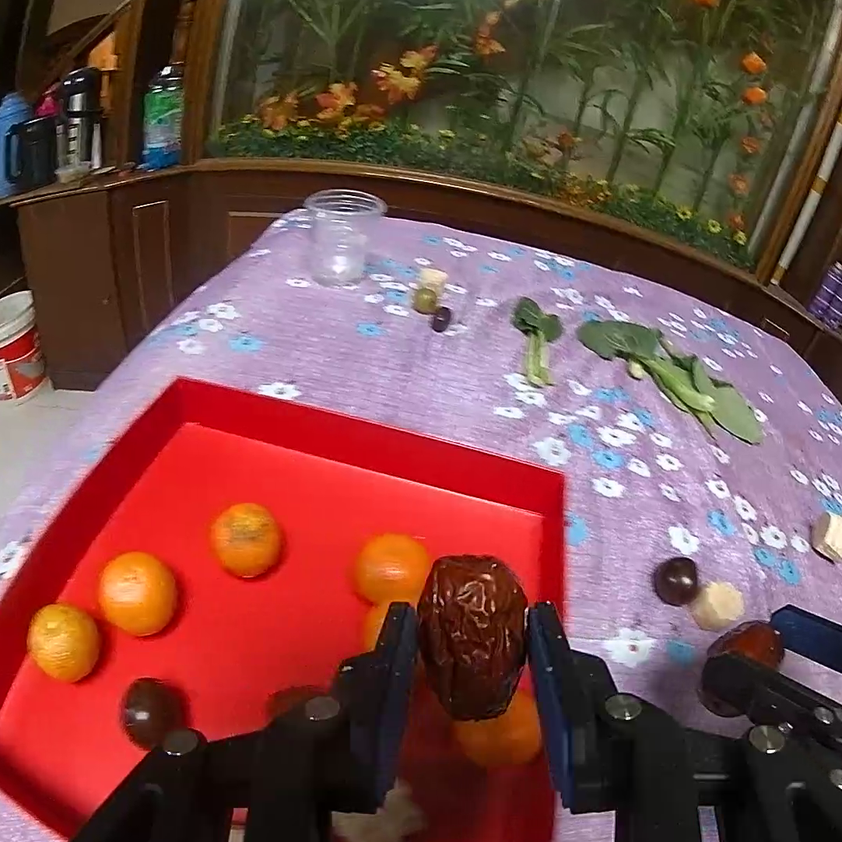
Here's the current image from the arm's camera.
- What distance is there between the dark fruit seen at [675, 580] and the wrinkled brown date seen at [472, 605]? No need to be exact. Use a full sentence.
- The distance of the dark fruit seen at [675, 580] from the wrinkled brown date seen at [472, 605] is about 0.18 m.
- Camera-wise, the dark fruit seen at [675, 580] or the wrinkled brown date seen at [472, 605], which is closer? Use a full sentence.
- Of the dark fruit seen at [675, 580] and the wrinkled brown date seen at [472, 605], the camera is closer to the wrinkled brown date.
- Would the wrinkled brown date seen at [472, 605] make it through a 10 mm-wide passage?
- No.
